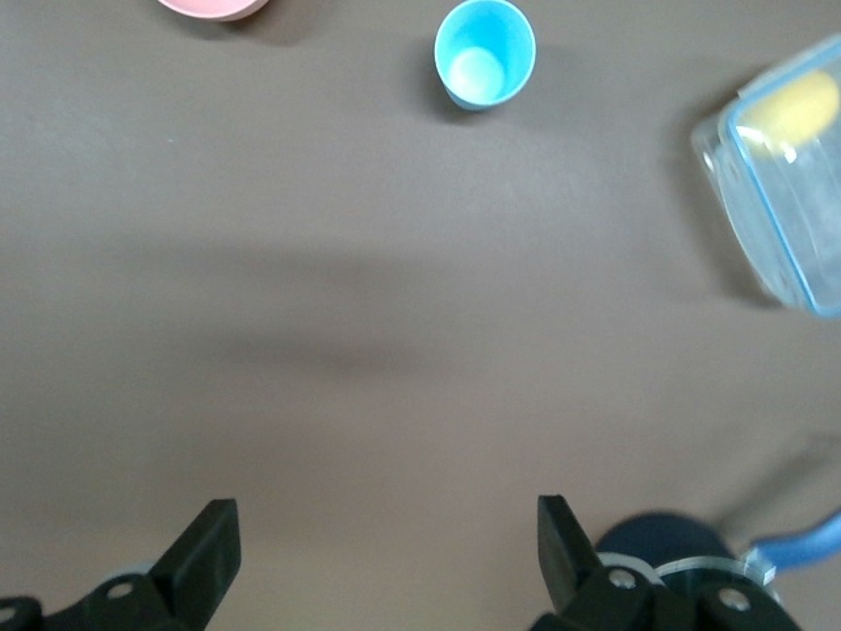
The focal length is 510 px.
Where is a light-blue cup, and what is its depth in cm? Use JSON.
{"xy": [486, 49], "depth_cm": 45.5}
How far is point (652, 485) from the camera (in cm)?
53.8
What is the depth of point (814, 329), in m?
0.501
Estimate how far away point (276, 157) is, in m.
0.482
